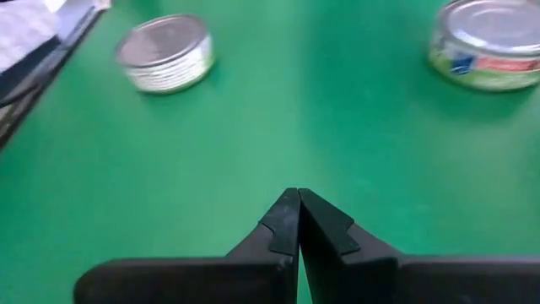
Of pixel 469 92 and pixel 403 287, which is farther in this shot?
pixel 469 92

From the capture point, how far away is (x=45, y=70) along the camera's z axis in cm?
30.8

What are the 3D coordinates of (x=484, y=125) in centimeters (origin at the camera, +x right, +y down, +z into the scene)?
(14.2, -1.8, 18.5)

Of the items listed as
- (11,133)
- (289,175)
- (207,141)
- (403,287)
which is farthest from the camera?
(11,133)

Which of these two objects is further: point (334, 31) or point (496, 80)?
point (334, 31)

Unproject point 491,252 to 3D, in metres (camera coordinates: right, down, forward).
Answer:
(0.109, 0.051, 0.137)

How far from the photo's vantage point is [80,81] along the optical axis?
0.286 meters

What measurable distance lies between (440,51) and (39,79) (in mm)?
394

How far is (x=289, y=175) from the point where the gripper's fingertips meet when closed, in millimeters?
71

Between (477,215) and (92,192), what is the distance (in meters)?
0.246

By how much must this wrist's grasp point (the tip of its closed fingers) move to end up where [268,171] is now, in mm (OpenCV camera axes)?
(-15, -6, 75)

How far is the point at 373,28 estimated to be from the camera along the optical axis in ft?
0.897

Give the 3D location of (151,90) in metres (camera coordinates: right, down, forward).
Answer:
(-0.112, -0.056, 0.245)

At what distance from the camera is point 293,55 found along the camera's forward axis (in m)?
0.262

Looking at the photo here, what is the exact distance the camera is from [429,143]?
18.1cm

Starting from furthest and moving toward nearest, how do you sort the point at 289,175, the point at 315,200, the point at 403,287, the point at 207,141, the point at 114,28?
the point at 114,28 > the point at 207,141 > the point at 289,175 > the point at 315,200 > the point at 403,287

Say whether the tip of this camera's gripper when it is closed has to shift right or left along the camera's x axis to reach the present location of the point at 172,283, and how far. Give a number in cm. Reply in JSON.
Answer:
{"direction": "left", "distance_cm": 2.4}

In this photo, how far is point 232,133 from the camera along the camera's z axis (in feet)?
0.689

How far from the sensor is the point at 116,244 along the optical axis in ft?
0.545

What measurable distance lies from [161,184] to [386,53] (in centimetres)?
21.9

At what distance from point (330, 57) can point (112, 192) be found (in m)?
0.211

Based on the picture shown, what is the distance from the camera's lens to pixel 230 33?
11.97 inches

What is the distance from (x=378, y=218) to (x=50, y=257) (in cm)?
20.0

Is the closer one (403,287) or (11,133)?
(403,287)

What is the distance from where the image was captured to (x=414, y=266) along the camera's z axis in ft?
0.114

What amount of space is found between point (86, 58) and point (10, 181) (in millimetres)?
169

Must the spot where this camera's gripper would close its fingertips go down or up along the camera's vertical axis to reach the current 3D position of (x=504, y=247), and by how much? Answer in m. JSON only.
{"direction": "down", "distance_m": 0.030}
